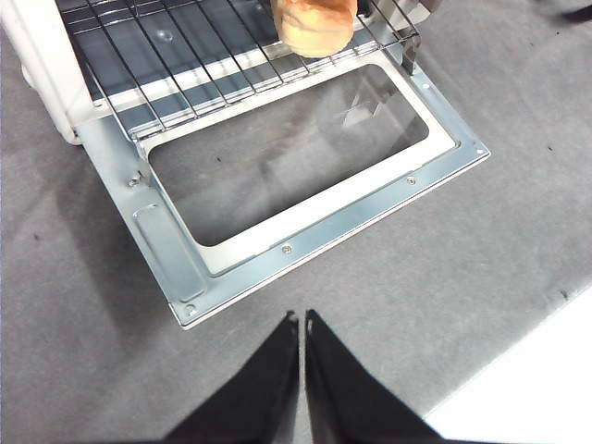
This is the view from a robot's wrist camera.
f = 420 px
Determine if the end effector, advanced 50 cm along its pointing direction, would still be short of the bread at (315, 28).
Nope.
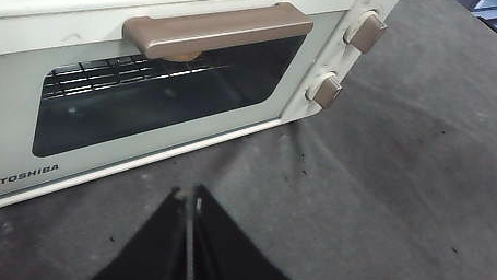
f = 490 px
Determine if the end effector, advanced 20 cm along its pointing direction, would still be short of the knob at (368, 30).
Yep.
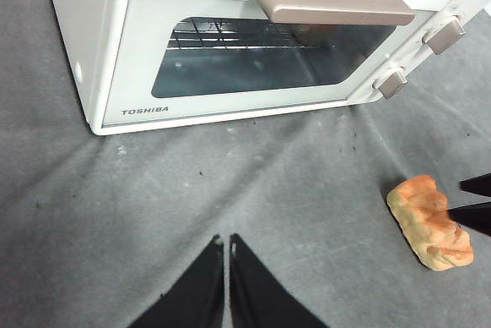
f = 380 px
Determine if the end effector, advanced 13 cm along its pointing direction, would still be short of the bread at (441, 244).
Yep.
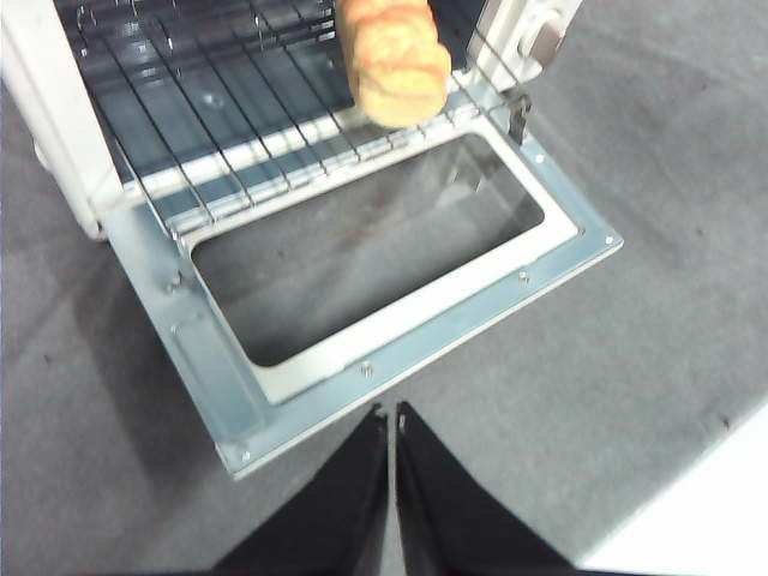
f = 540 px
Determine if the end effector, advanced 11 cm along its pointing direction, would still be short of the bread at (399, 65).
Yep.
